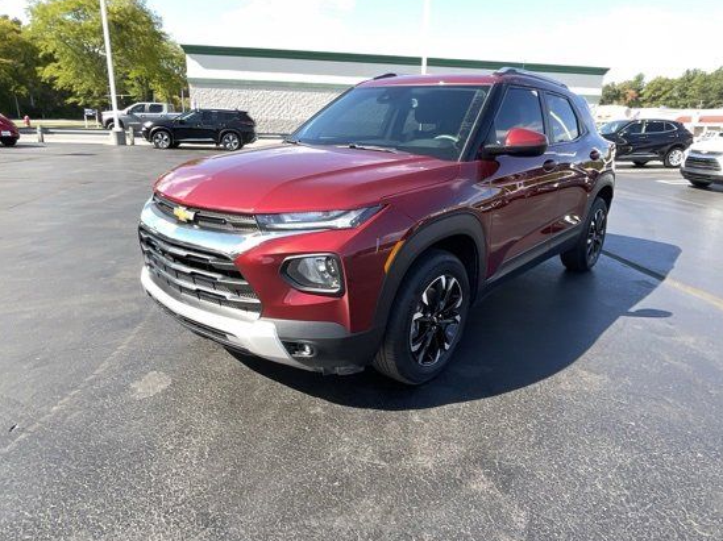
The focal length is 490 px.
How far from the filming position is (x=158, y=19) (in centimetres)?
4524

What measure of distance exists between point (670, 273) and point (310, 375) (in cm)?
452

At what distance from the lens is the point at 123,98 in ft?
187

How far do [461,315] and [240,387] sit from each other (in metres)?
1.44

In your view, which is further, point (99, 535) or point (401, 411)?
point (401, 411)

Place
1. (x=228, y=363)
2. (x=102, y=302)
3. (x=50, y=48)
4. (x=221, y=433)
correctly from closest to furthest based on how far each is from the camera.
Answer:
(x=221, y=433)
(x=228, y=363)
(x=102, y=302)
(x=50, y=48)

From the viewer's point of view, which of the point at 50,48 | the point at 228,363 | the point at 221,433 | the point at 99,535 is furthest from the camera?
the point at 50,48

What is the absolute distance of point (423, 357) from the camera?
2957mm

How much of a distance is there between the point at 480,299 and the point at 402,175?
1166 millimetres

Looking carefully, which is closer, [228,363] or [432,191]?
[432,191]

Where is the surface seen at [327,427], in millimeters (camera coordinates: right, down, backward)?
(-182, 838, -2640)

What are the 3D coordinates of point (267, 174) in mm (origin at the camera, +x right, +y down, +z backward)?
(-496, -513, -2593)

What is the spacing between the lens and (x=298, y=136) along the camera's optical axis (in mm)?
3805

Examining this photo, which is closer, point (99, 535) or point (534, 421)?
point (99, 535)

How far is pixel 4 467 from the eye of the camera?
2339 millimetres

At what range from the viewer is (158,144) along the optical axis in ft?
67.2

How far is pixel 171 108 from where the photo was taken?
34.7m

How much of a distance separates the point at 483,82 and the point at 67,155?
17.2 m

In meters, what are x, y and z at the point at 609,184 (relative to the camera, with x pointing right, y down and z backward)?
(2.72, -0.94, -5.24)

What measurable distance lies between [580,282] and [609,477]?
3.06 m

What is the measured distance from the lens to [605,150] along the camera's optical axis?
507 centimetres

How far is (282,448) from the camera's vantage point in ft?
8.11

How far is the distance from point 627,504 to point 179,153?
19.5 metres
